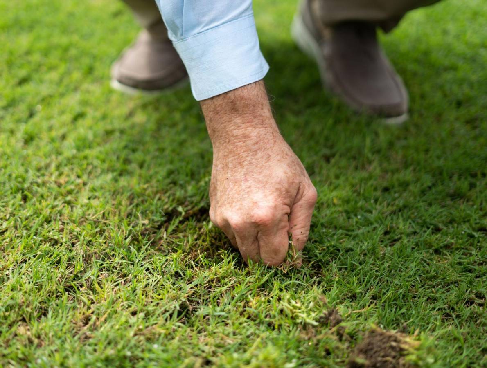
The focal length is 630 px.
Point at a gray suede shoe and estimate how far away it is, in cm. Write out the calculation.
Pixel: (149, 64)
Edges: (114, 88), (174, 48)
Size in pixels = sqrt((174 - 114)^2 + (88 - 48)^2) = 72 px
True size ≈ 11.0 cm
Depth = focal length * true size / size in pixels = 630 * 11.0 / 72 = 96.2 cm
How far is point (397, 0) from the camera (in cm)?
88.4
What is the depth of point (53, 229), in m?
0.705
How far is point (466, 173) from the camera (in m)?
0.812
